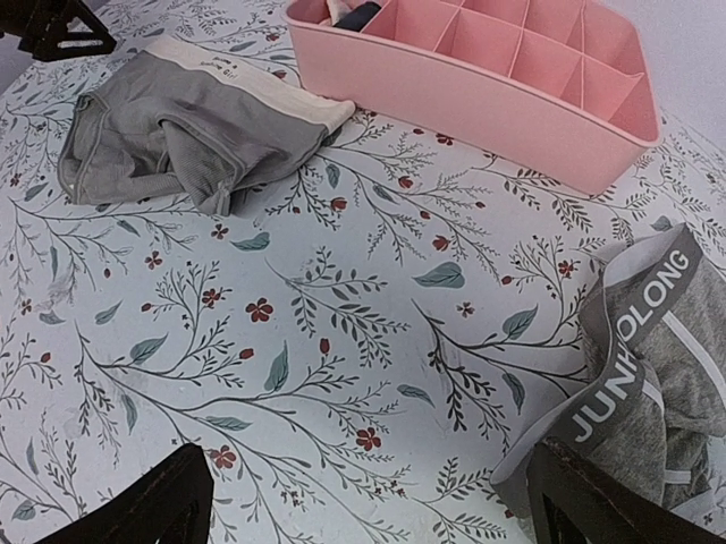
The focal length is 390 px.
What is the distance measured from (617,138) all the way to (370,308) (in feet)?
0.674

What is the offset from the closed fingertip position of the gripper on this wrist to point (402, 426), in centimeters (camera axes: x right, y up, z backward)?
(2.1, -4.0, -12.1)

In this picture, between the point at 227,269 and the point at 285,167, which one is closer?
the point at 227,269

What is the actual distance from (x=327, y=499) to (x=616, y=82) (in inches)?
15.65

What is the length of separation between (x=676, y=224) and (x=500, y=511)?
0.954ft

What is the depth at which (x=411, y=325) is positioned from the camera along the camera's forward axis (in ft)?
0.785

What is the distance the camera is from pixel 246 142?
0.280 m

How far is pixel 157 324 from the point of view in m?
0.234

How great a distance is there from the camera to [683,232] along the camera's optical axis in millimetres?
248

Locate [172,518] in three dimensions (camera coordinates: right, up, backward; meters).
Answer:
(-0.047, -0.062, -0.074)

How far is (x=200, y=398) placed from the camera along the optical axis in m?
0.216

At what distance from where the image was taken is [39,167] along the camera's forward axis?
0.291m

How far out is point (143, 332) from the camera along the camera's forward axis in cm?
23.1

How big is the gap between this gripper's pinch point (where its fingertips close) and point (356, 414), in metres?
0.128

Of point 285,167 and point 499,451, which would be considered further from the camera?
point 285,167

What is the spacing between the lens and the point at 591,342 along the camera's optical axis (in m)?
0.227

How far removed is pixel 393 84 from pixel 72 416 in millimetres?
338

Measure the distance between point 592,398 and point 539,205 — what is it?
0.154 meters

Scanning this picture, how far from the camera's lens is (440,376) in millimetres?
226

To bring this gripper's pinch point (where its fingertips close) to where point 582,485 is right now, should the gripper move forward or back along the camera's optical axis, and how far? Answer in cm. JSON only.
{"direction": "back", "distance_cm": 2.6}

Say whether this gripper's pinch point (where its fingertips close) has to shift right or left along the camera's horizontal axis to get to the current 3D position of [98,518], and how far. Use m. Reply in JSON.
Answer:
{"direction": "left", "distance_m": 0.054}

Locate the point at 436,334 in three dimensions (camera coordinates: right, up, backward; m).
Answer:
(0.045, -0.041, -0.237)

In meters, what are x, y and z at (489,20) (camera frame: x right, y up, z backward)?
(0.111, 0.220, -0.282)

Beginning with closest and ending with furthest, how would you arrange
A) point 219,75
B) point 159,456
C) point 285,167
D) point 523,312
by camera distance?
point 159,456
point 523,312
point 285,167
point 219,75

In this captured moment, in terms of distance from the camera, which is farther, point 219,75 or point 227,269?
point 219,75

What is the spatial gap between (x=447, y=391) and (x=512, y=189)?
0.163 metres

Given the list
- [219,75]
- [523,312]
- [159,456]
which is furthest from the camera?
[219,75]
